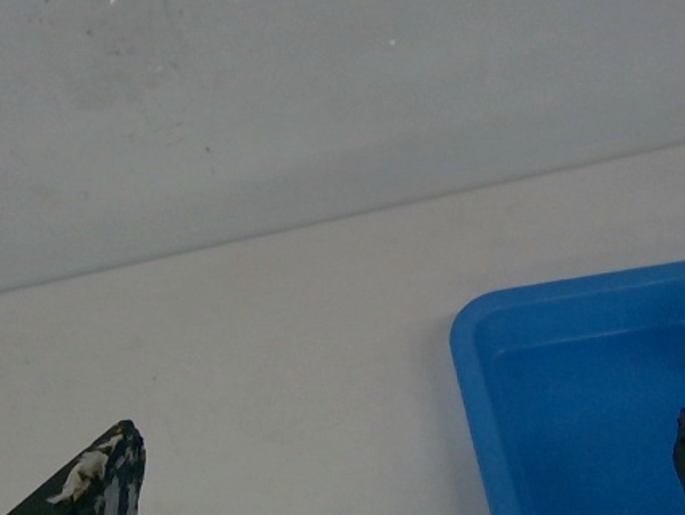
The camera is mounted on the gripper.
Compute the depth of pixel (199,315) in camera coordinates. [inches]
17.6 inches
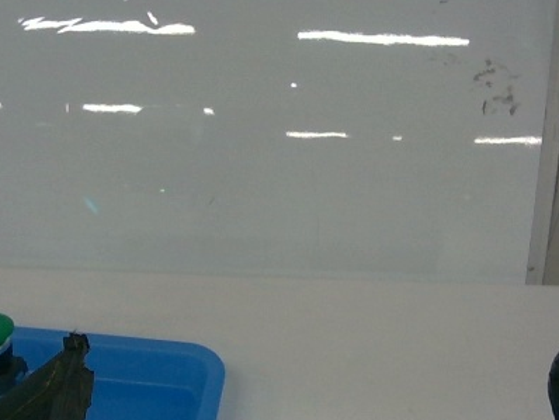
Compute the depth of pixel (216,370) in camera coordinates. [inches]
16.9 inches
